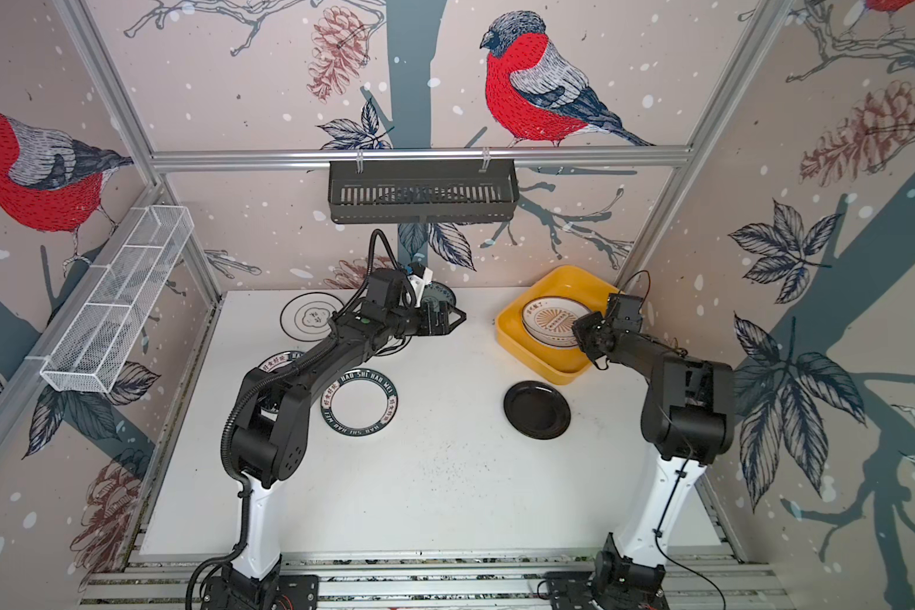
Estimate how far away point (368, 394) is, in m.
1.003
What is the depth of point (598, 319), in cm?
96.4
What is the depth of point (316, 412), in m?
0.990
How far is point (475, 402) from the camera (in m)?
0.987
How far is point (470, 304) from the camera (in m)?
1.194
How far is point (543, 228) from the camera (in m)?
1.121
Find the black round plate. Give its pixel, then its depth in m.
(533, 407), 0.968 m
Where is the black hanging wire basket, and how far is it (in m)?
(392, 192), 1.078 m
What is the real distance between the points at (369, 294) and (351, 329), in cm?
8.3
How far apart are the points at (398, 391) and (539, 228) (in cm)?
56.6
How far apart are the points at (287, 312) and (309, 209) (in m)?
0.286
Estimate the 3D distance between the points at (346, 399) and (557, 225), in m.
0.705
